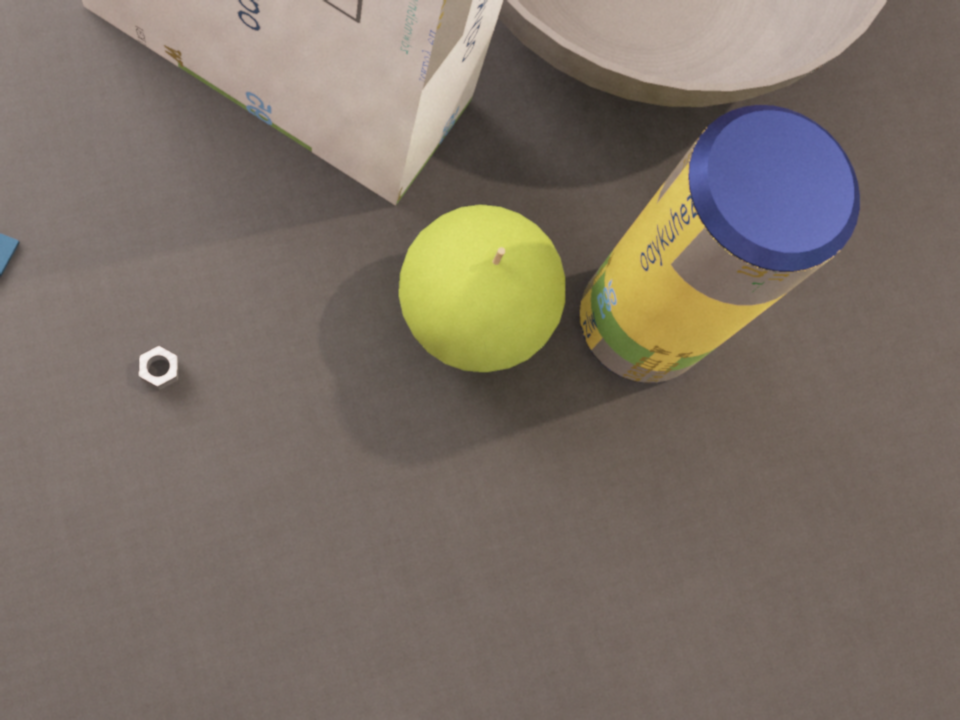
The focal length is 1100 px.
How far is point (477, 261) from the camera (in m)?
0.381
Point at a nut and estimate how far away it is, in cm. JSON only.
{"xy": [153, 357], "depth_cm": 40.5}
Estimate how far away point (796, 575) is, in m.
0.428
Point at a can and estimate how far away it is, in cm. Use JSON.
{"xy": [720, 242], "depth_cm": 31.5}
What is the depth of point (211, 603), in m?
0.389
